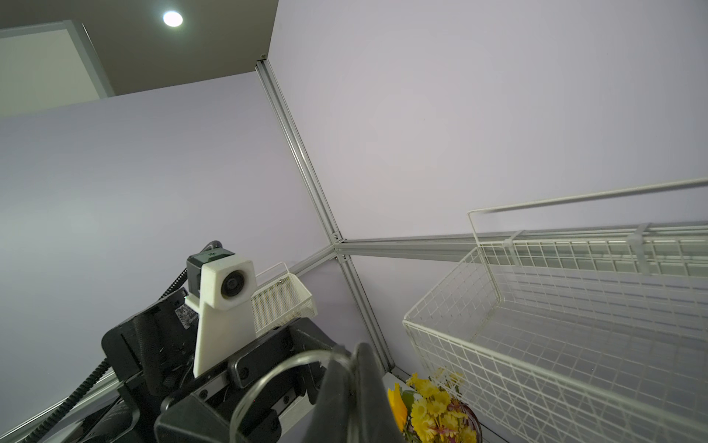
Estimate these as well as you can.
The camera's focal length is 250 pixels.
distance from the yellow flowers seen at column 432, row 410 to the spot at column 318, row 295 is roughly 47.8 cm
How much farther the yellow flowers seen at column 432, row 410 is than the spot at column 590, row 86 from the camera: 9.3 cm.
The distance from the camera to the spot at column 219, row 376 comes out to 18.3 cm.
